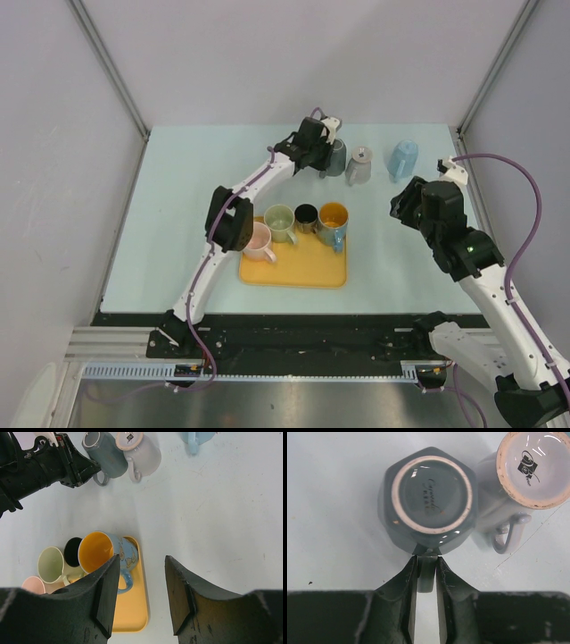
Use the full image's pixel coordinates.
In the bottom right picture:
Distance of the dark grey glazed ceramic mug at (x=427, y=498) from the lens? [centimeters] Close to 9.9 cm.
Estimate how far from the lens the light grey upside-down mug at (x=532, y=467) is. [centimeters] That's 12.9 cm.
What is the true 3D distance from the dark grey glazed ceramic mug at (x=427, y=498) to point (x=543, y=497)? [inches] Roughly 3.5 in in a straight line.
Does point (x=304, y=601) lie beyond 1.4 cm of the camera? Yes.
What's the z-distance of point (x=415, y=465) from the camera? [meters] Maybe 0.099 m.
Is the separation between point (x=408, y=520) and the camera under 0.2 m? Yes.
